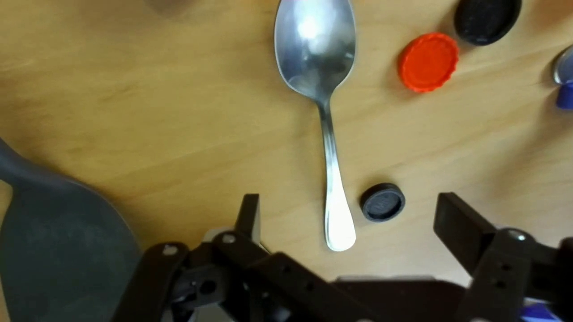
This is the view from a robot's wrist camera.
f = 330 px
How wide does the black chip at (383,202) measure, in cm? approx. 3.1 cm
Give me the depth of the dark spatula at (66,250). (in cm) approx. 20.3 cm
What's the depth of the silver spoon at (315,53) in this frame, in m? approx. 0.172 m
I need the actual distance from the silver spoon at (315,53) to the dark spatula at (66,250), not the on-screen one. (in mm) approx. 190 mm
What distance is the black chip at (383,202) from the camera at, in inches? approx. 9.2 in
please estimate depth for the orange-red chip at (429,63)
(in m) approx. 0.182 m
